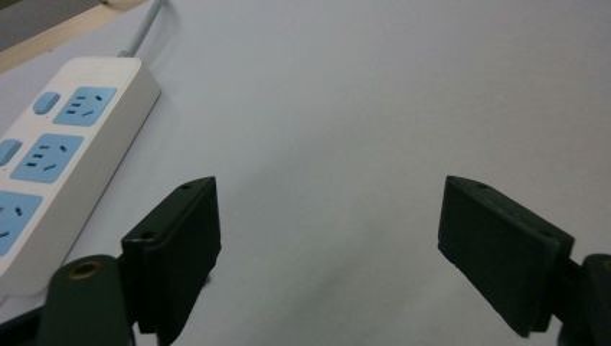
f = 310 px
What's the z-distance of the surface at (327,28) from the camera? 10.4 inches
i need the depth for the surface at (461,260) 3.5 inches
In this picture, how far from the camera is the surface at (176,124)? 9.0 inches
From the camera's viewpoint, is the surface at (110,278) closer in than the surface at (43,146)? yes
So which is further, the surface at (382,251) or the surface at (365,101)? the surface at (365,101)
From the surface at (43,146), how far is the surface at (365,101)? 8.2 inches
